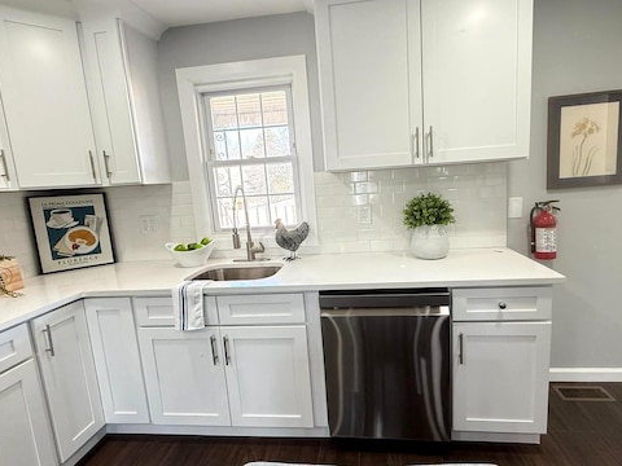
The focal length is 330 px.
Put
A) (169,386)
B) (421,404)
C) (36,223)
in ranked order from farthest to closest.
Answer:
(36,223) → (169,386) → (421,404)

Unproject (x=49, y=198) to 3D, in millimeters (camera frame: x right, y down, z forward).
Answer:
(-1671, -221, 2277)

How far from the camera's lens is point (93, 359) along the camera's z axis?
1.87m

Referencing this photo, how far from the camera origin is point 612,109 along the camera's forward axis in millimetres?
1799

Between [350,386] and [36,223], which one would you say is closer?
[350,386]

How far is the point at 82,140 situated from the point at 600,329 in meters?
3.38

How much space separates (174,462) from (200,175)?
167 centimetres

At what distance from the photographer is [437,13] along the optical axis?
63.1 inches

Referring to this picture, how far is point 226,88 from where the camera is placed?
2.26 meters

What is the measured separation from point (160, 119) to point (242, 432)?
6.55ft

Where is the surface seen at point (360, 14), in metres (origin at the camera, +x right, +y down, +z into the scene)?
(0.26, -1.11, 1.68)

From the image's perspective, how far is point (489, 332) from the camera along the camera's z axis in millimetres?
1496

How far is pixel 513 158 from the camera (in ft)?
5.50

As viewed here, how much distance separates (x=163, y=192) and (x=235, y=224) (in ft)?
1.77

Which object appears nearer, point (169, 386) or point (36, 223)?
point (169, 386)

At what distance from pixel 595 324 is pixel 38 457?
10.1 feet

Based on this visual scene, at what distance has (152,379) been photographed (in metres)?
1.85

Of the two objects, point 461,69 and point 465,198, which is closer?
point 461,69

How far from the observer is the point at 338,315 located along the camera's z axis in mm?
1580

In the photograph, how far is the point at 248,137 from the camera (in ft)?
7.54

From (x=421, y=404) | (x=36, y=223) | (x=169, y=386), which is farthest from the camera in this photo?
(x=36, y=223)

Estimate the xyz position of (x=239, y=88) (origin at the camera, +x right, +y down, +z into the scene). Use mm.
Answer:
(-468, -962, 2256)

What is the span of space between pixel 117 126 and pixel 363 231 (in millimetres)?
1612
